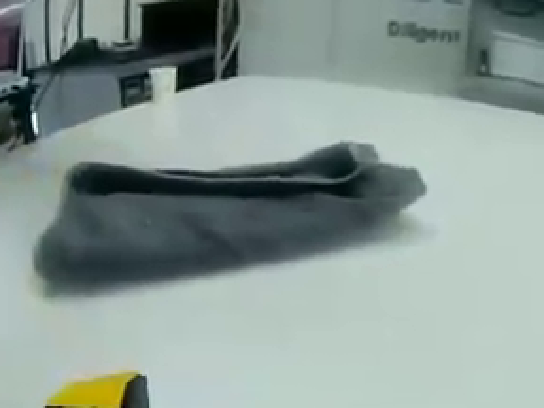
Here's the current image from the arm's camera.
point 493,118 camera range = 86.9 cm.
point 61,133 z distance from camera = 77.9 cm.
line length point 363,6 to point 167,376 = 281.2 cm.
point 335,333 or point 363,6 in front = Point 335,333.
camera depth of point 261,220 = 36.2 cm.
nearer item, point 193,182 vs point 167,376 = Point 167,376.
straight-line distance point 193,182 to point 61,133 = 55.3 cm.
